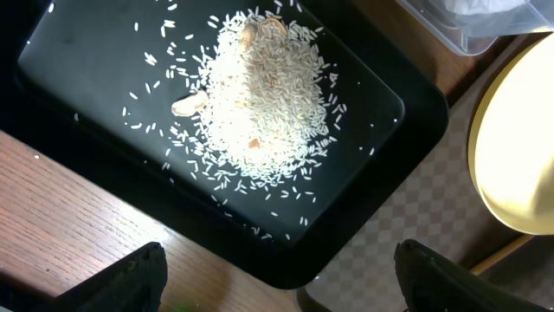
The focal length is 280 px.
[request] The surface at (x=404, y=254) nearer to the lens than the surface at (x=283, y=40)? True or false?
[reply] true
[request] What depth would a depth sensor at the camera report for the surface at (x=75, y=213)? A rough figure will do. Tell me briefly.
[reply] Maybe 225 mm.
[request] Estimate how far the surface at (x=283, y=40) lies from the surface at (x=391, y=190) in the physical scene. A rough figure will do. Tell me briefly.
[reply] Approximately 137 mm.
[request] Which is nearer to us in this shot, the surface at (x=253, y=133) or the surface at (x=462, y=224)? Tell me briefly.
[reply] It looks like the surface at (x=253, y=133) is nearer.
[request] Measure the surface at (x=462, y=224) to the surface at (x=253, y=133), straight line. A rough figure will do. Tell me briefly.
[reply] 218 mm
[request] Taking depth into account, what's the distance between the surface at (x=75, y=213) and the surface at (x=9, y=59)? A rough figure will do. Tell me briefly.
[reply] Around 118 mm, point to point.
